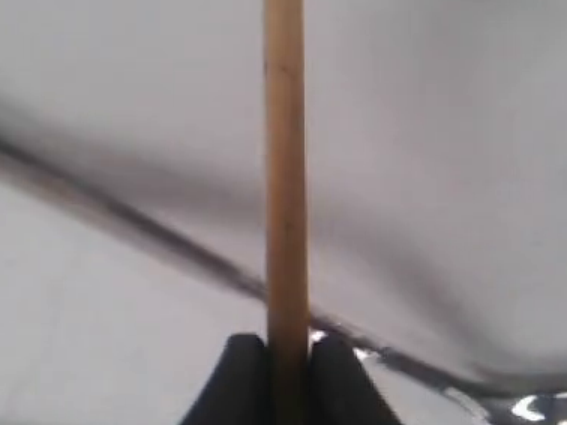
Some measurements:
**Question:** If I'm looking through this camera, how far away is the spot at pixel (402, 409)? (Unit: m)
**Answer:** Approx. 0.157 meters

**Question:** Straight-line distance, the spot at pixel (387, 362) to the spot at pixel (171, 355)? (Unit: m)
**Answer:** Approx. 0.047 meters

**Question:** Tell me how far into the scene the spot at pixel (144, 374) sits, measured from the camera. (Unit: m)
**Answer:** Approx. 0.166 meters

